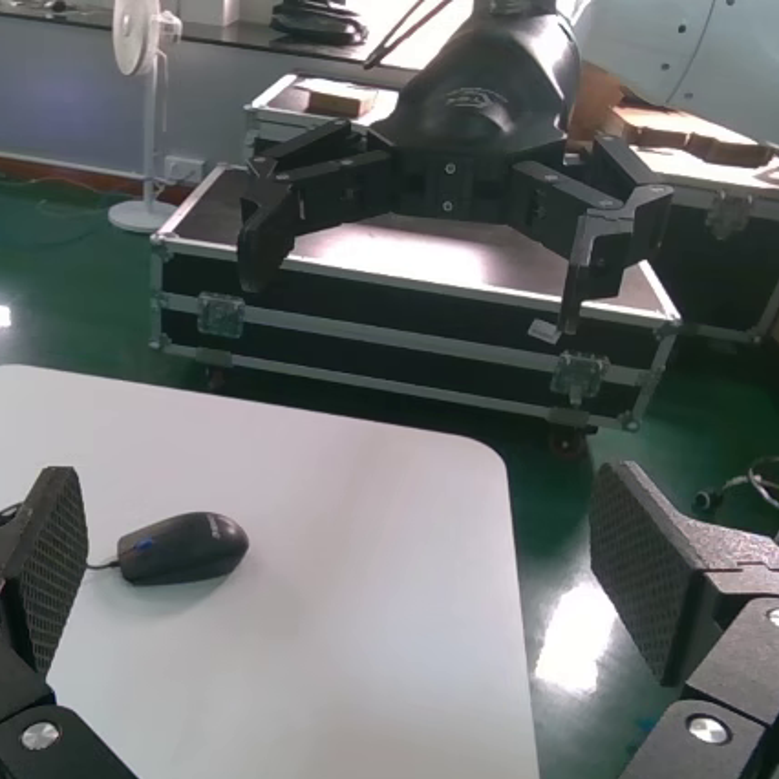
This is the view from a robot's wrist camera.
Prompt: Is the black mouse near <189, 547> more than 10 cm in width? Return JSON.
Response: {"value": false}

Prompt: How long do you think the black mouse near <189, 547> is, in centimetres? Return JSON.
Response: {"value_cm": 10.9}

